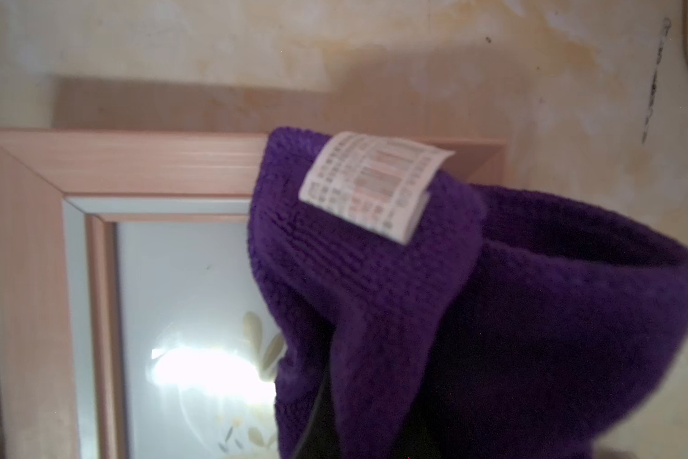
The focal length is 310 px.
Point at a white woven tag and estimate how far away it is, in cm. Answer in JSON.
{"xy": [369, 175], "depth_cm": 6.5}
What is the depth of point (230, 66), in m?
0.101
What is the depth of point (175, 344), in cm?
10.3
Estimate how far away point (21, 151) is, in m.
0.082
